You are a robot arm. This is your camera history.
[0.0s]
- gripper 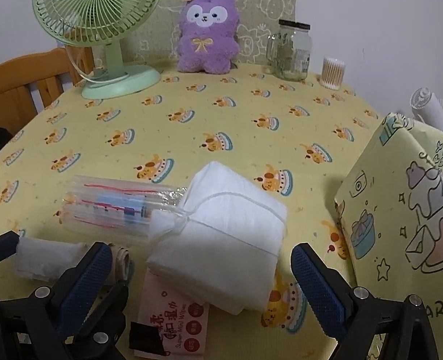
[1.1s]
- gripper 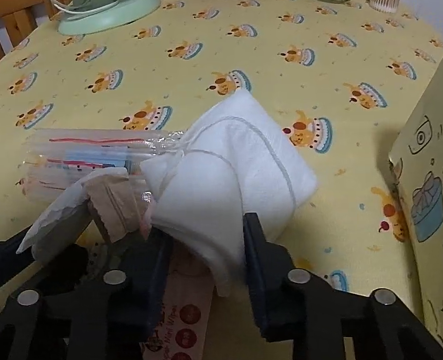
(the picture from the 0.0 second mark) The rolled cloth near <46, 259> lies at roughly 11cm from the camera.
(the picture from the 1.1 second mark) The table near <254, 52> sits 26cm from the camera.
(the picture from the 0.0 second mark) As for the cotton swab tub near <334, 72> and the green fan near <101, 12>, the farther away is the cotton swab tub.
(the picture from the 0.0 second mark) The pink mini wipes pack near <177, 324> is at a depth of 10cm.
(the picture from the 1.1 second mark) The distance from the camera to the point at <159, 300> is 8cm.
